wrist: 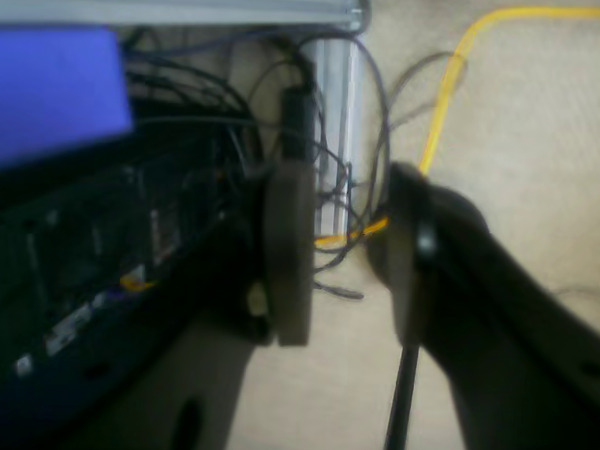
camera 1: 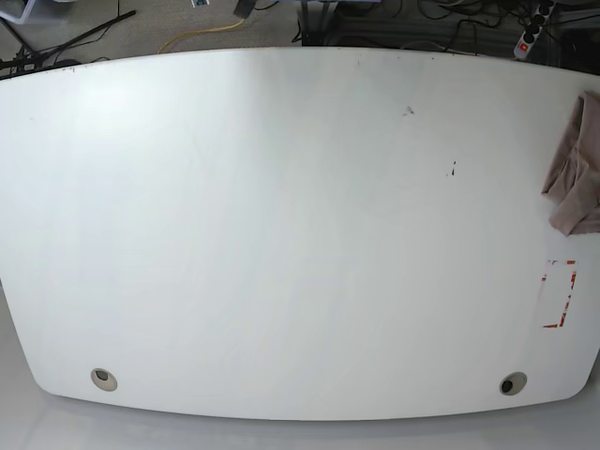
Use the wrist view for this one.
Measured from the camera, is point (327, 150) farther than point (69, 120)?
Yep
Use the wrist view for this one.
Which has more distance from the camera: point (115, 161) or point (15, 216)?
Point (115, 161)
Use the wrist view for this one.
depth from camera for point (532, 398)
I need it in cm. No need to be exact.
Around 6 cm
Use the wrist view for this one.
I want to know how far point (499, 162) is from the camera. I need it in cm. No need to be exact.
Around 67 cm
